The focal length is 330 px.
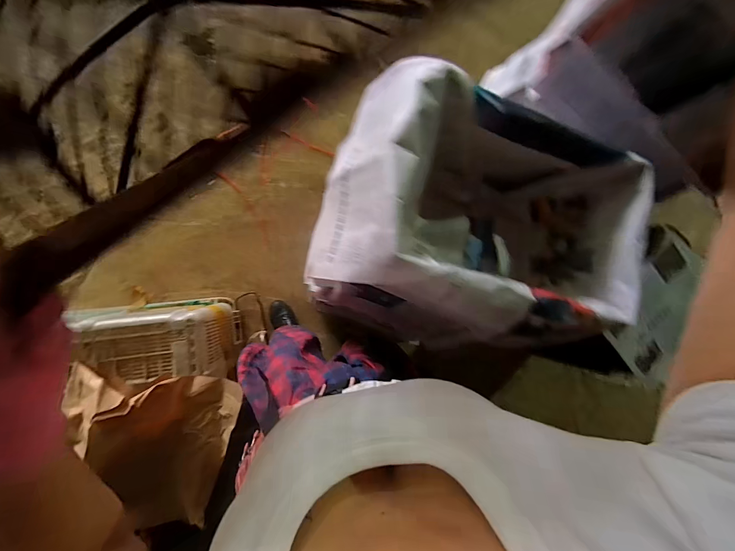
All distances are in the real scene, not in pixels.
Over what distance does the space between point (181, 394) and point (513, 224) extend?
100.2 cm

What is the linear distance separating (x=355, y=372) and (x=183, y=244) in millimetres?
1188

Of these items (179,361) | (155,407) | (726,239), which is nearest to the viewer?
(726,239)

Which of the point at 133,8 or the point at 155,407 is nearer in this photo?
the point at 133,8

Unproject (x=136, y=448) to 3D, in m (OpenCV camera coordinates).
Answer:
(-0.619, 0.462, 0.893)

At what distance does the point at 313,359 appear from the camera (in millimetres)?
728

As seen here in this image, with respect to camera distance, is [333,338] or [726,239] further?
[333,338]

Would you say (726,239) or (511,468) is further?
(726,239)

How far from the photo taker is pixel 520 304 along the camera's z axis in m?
0.515

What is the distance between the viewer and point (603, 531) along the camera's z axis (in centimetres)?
15.6

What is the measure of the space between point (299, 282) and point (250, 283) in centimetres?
24.6

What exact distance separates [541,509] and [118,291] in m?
1.547

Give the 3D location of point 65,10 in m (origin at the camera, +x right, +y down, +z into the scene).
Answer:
(-0.264, -0.232, 0.292)

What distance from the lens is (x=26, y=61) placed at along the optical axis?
1.003 ft

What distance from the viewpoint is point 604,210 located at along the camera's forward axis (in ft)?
2.099

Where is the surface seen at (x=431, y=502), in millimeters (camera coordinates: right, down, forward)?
(40, 142, 210)

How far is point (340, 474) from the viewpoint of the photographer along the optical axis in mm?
225

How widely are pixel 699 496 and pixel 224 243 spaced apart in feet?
5.160

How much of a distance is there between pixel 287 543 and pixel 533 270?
0.714m

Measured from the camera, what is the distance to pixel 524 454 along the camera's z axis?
0.658ft

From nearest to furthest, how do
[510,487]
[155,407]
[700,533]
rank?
1. [700,533]
2. [510,487]
3. [155,407]

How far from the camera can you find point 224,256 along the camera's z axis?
59.03 inches

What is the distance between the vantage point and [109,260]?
1.264 m
